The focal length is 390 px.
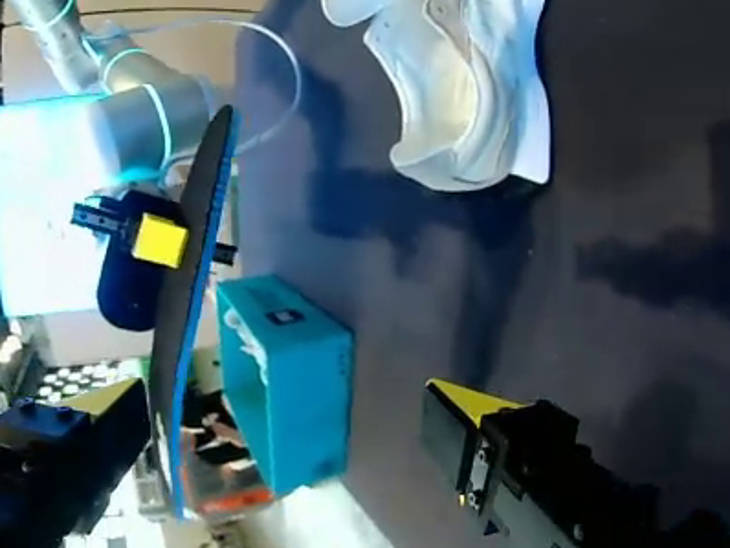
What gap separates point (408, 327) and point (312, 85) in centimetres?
42.0

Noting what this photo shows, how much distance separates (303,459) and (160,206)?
500 mm

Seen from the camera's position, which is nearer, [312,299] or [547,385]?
[547,385]

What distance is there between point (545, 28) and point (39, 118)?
6.037 ft

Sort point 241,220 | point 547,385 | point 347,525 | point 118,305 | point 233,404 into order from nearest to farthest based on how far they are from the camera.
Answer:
1. point 118,305
2. point 547,385
3. point 233,404
4. point 241,220
5. point 347,525

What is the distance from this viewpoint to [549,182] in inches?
10.99

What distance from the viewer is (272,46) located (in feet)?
2.34

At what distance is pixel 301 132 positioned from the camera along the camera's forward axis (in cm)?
65.2

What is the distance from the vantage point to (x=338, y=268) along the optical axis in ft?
1.98

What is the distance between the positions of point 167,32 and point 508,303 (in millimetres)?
2219

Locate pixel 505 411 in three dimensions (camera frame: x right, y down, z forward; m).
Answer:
(0.034, 0.033, 0.085)

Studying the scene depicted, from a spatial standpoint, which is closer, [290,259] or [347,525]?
[290,259]

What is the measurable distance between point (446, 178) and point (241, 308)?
505 millimetres

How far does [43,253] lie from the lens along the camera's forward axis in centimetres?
130.1

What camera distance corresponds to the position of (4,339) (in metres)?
5.04

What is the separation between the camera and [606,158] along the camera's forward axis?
0.23 m

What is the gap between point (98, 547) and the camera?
14.435ft

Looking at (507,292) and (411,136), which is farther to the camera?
(507,292)

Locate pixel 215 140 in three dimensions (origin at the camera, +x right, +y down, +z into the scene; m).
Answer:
(-0.073, -0.067, 0.174)

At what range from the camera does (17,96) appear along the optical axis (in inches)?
49.11

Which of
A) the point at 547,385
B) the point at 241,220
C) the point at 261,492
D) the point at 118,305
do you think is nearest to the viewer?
the point at 118,305

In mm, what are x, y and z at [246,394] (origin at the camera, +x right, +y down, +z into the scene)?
(-277, 301, 885)

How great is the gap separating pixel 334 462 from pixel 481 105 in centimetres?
62.3
